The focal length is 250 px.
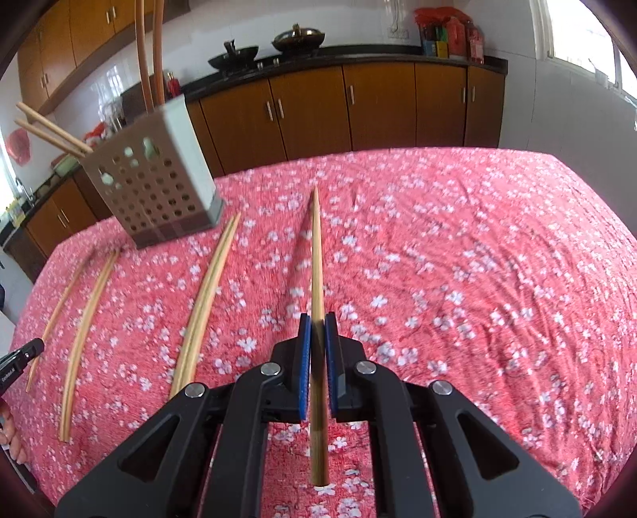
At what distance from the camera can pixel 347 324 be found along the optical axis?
0.152m

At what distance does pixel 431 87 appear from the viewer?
1.033 m

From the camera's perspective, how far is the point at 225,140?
115.3 centimetres

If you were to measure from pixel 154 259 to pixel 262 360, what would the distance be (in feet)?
0.606

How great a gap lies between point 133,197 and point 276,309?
19.9cm

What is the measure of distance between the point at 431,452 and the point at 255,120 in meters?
1.361

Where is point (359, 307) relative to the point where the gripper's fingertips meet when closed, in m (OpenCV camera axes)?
(0.026, -0.005, 0.031)

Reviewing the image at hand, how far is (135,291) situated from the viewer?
0.201 m

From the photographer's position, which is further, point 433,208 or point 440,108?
point 440,108

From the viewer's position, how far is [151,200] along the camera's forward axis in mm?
211

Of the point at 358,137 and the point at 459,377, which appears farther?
the point at 358,137

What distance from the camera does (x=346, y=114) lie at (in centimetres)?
115.0

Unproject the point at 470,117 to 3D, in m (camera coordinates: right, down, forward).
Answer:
(0.978, -0.908, 1.157)

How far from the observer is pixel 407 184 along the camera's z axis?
257 mm

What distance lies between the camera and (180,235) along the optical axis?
0.248 m

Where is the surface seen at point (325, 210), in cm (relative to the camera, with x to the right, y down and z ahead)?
(0.8, -4.8, 24.1)

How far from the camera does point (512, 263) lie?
0.158m

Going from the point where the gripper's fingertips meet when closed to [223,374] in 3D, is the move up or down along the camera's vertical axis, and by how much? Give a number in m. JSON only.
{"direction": "down", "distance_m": 0.037}

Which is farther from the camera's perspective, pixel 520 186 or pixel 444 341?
pixel 520 186

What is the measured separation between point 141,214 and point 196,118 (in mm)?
1149

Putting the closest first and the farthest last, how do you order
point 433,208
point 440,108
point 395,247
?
point 395,247
point 433,208
point 440,108

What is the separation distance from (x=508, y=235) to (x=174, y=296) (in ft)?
1.027

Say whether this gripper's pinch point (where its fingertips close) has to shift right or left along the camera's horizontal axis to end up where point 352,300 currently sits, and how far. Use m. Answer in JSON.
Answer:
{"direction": "right", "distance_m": 0.022}

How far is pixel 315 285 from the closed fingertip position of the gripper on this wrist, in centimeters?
2.6

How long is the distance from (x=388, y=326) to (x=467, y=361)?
5.7 centimetres

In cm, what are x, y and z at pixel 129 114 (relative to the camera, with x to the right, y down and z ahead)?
(-138.7, -106.2, 117.2)

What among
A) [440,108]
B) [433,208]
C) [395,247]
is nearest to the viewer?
[395,247]
